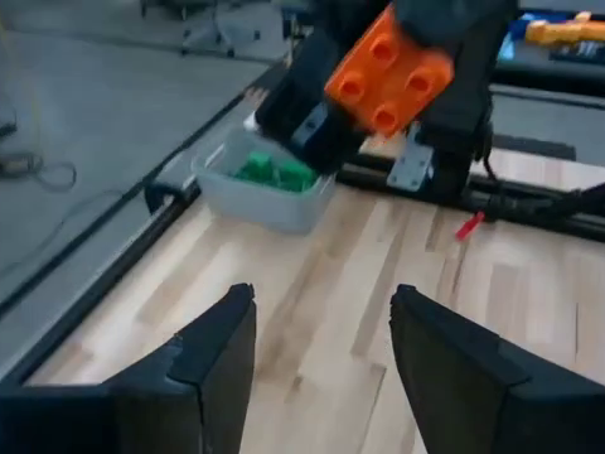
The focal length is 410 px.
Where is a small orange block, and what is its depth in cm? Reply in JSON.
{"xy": [391, 76], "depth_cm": 14.0}
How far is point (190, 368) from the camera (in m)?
0.063
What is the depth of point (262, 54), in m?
3.220
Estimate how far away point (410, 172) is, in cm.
63.9
